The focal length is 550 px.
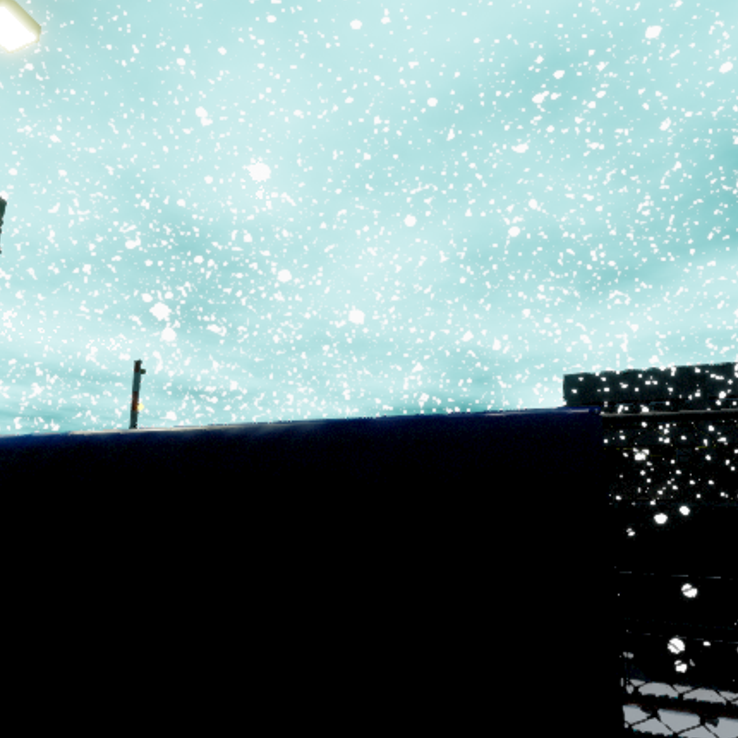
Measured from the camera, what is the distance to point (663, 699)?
8742 mm

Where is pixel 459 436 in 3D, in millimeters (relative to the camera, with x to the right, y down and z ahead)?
(399, 325, 2559)

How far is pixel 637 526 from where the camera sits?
7.71 ft

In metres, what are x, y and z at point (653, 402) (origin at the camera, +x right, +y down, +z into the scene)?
(20.07, 2.66, 41.47)

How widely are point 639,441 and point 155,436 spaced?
43222 mm

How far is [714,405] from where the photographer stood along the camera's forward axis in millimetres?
40368

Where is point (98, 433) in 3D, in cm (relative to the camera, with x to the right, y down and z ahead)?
(-172, 42, 330)

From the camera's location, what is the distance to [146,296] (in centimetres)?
765

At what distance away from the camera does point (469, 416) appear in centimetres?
261

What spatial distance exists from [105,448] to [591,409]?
2.69 meters

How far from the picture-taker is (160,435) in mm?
3126

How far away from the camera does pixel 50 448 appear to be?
3.35 meters

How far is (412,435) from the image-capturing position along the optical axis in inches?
104

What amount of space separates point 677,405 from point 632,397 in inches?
111

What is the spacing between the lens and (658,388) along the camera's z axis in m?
41.7
